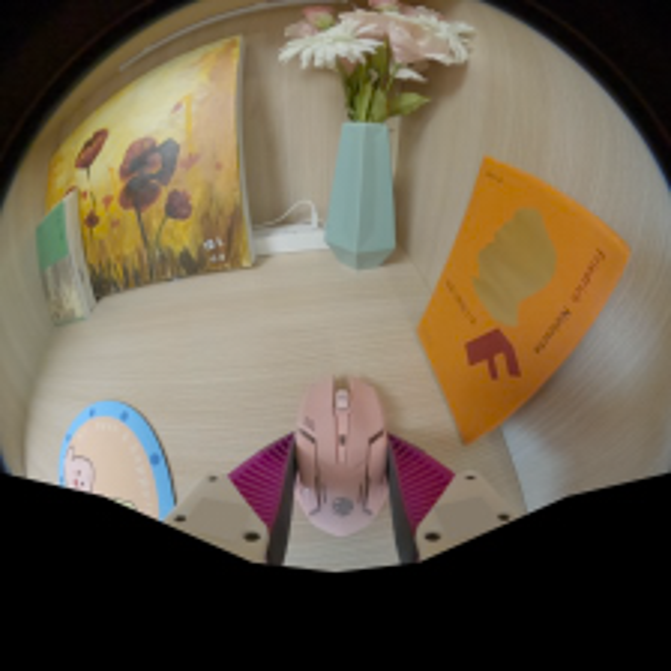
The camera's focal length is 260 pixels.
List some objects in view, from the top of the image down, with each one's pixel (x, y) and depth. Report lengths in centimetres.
light blue vase: [360, 229]; 29.1 cm
white power strip: [301, 235]; 37.4 cm
orange book: [528, 271]; 11.7 cm

